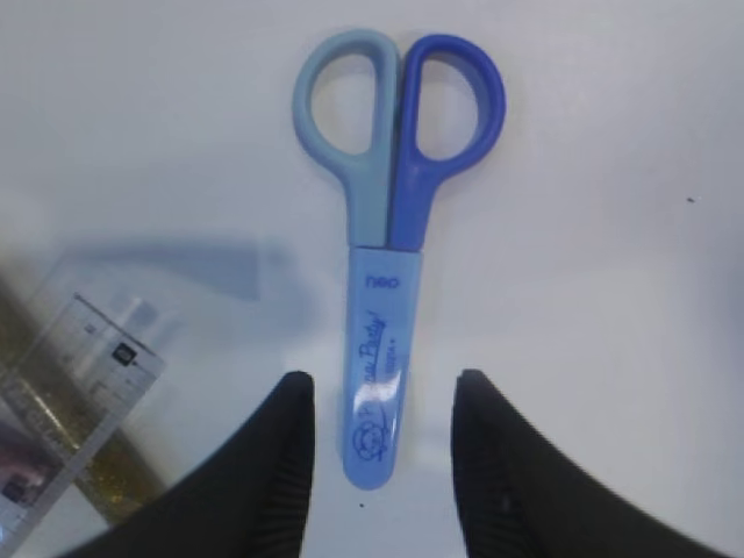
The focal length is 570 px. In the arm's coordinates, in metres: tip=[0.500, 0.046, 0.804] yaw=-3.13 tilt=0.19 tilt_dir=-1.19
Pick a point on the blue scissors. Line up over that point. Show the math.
Blue scissors: pixel (391, 220)
Spot straight below the gripper: (391, 365)
Error right in the image ≈ -0.001 m
Error up in the image ≈ 0.039 m
Image right, in the arm's axes = (cos(yaw), sin(yaw)) = (cos(-3.13), sin(-3.13)) = (-1.000, -0.012)
Image up, in the arm's axes = (-sin(yaw), cos(yaw)) = (0.012, -1.000)
Move = error right × image right + error up × image up = -0.001 × (-1.000, -0.012) + 0.039 × (0.012, -1.000) = (0.001, -0.039) m
New position = tip + move = (0.500, 0.046) + (0.001, -0.039) = (0.501, 0.007) m
Length of the move = √(0.001² + (-0.039)²) = 0.039 m
Lined up before moving (within 0.02 m)? 0.039 ≥ 0.02, so no
